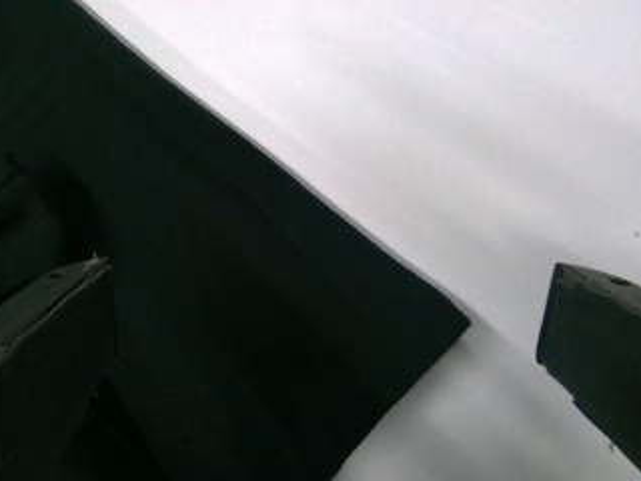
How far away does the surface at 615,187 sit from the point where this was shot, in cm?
12.6
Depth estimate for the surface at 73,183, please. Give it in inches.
6.1
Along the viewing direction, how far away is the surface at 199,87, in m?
0.165
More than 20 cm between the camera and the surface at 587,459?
no
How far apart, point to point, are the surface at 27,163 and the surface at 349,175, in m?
0.127
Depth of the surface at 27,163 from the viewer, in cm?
16.2
